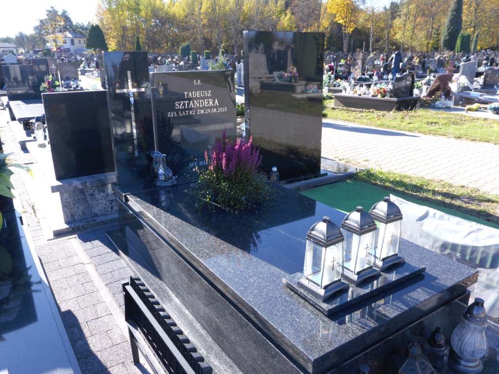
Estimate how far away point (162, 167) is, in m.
3.08
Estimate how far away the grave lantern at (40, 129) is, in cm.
417.3
